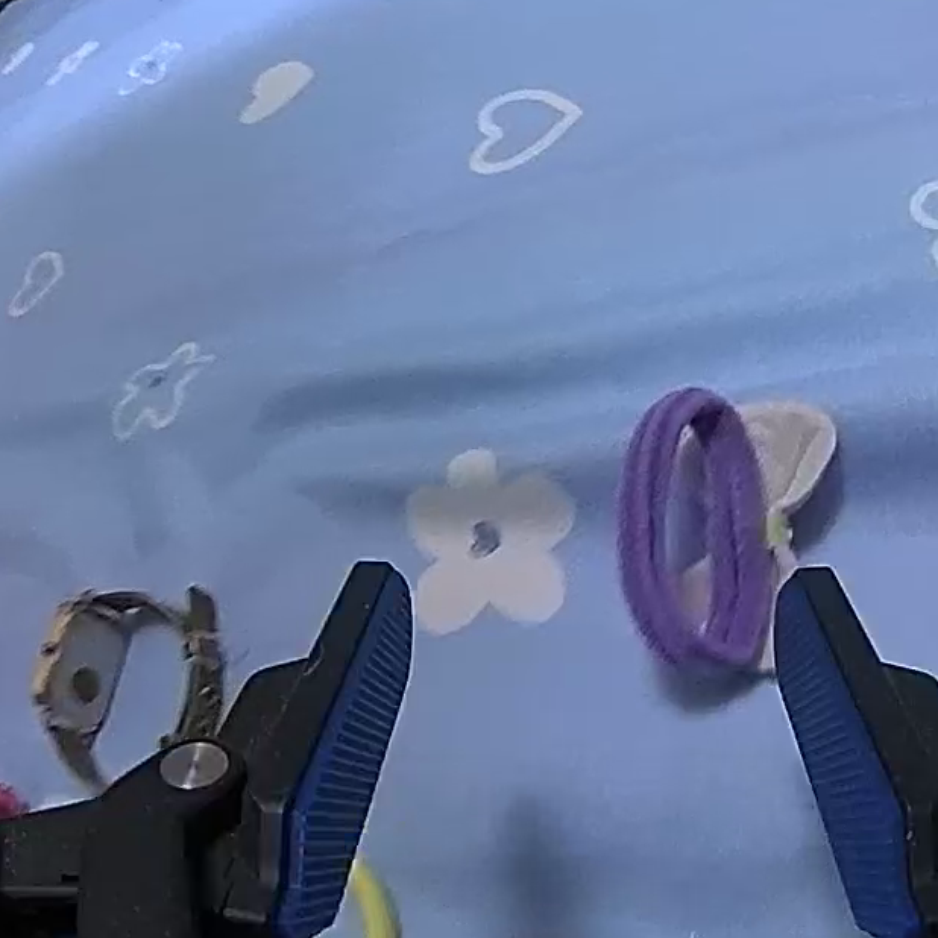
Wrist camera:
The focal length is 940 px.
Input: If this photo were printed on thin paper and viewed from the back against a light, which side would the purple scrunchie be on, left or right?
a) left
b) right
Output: a) left
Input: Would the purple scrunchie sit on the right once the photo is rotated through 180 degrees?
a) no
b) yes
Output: a) no
